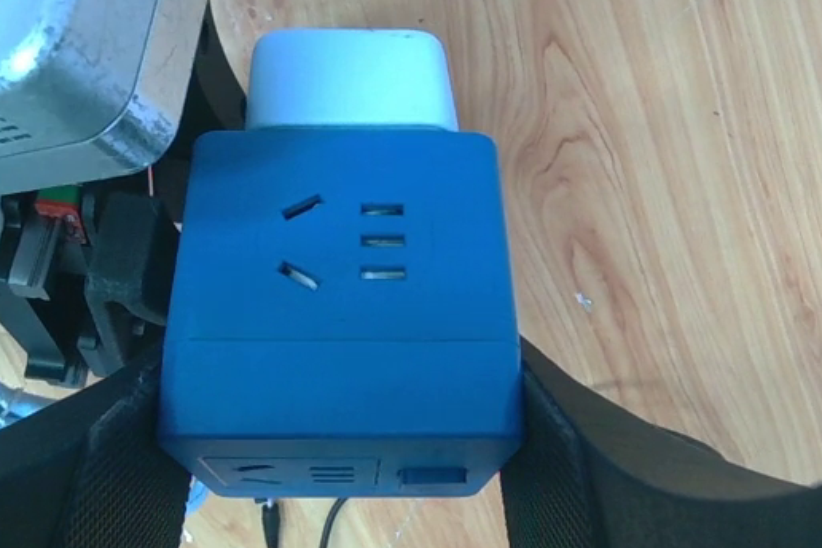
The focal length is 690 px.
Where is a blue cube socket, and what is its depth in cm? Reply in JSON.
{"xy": [340, 386], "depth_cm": 10.8}
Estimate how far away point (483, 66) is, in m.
0.276
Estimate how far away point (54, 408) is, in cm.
9.5
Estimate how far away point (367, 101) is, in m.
0.138
